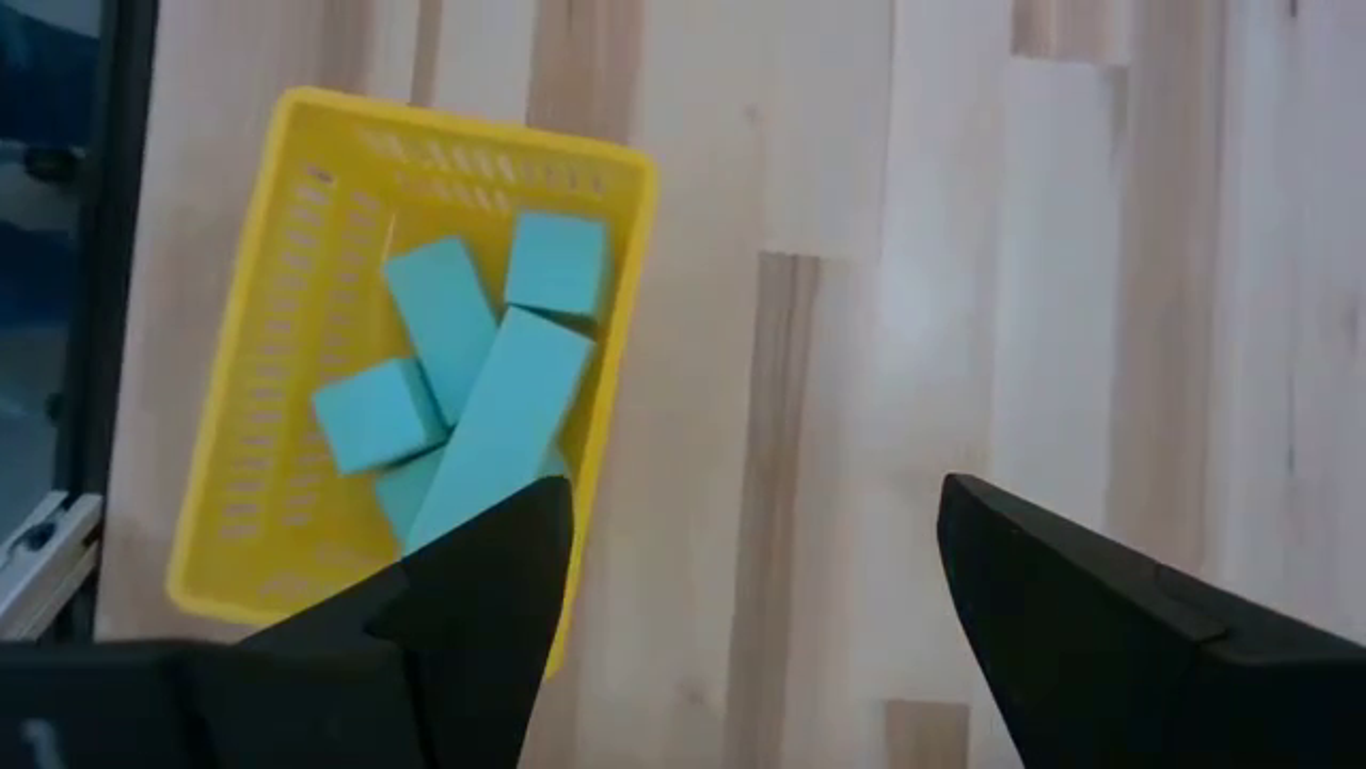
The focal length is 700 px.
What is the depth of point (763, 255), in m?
0.254
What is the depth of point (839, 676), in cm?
24.9
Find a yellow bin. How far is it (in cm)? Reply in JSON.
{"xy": [391, 178], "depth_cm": 23.5}
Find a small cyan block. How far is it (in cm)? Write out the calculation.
Location: (376, 409)
Edges: (327, 437), (430, 396)
Size in pixels = √((430 − 327)² + (437 − 396)²) = 111 px
Physical size ≈ 3.4 cm
Depth = focal length × physical size ÷ size in pixels = 700 × 3.4 ÷ 111 = 21.4 cm
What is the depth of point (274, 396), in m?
0.216
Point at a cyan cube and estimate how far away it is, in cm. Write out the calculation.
Location: (434, 276)
Edges: (414, 345), (491, 314)
Size in pixels = √((491 − 414)² + (345 − 314)²) = 83 px
Physical size ≈ 2.9 cm
Depth = focal length × physical size ÷ size in pixels = 700 × 2.9 ÷ 83 = 24.5 cm
